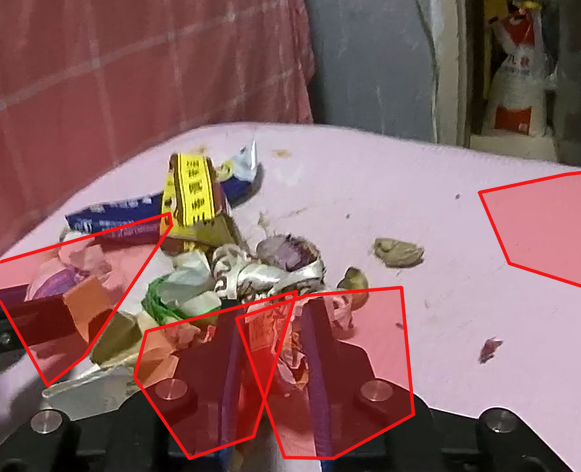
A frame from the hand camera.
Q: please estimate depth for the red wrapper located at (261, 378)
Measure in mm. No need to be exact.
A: 119
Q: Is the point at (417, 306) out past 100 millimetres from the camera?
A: Yep
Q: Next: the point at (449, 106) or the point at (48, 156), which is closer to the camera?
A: point at (48, 156)
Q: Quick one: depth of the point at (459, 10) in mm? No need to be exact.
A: 558
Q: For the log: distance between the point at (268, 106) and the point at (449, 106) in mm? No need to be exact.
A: 328
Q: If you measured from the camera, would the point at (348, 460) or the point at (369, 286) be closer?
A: point at (348, 460)
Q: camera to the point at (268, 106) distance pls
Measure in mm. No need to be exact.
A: 565
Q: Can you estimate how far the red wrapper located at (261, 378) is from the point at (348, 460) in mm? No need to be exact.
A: 55
